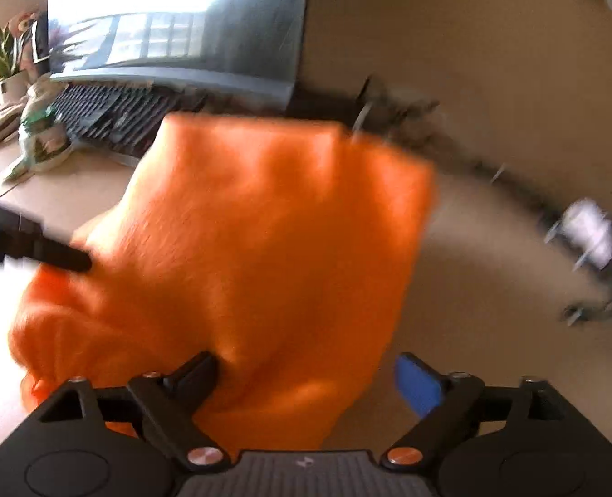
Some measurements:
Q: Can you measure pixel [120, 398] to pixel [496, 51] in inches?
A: 16.5 inches
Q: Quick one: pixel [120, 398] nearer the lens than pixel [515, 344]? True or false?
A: True
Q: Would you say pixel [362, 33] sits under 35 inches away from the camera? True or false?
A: True
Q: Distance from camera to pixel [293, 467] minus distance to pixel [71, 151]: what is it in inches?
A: -15.1 inches
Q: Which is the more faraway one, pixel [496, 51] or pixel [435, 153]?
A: Pixel [435, 153]
